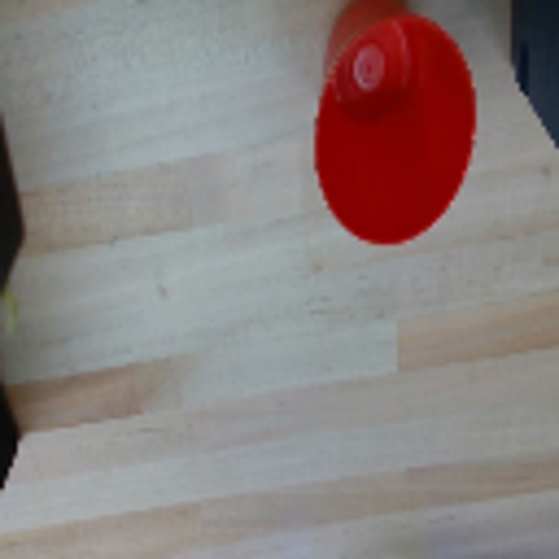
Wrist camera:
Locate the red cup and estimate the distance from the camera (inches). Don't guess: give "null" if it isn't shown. (395,124), 13.0 inches
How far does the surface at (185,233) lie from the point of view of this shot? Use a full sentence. Measured from the camera, the surface at (185,233) is 14.2 inches away.
